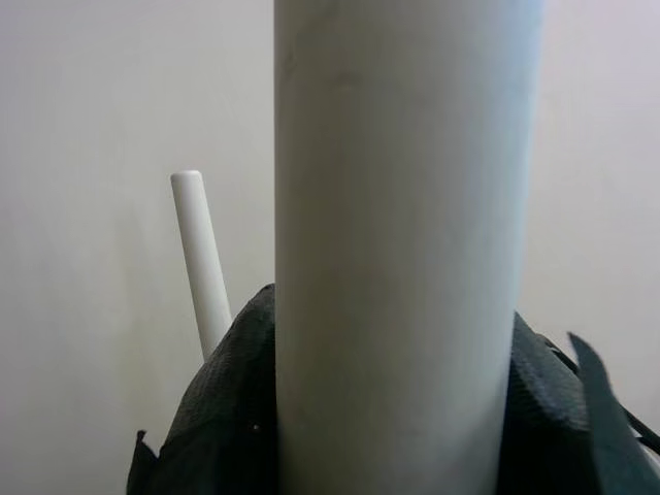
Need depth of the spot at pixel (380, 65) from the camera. The camera is 2.1 in from the spot at pixel (380, 65).
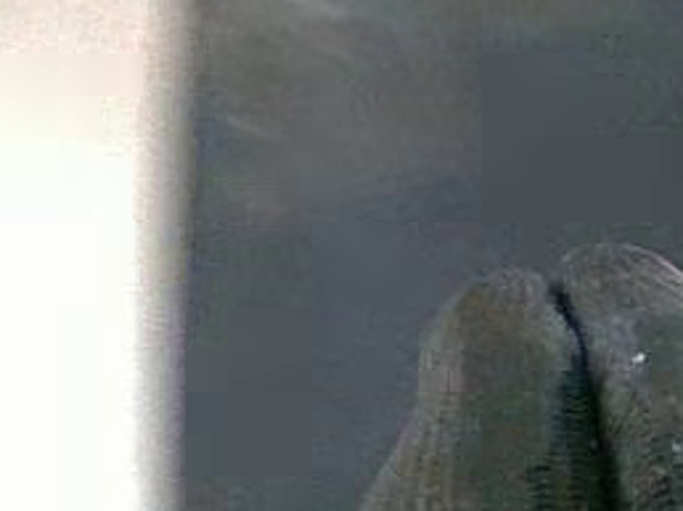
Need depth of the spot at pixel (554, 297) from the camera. The camera is 3.4 in from the spot at pixel (554, 297).
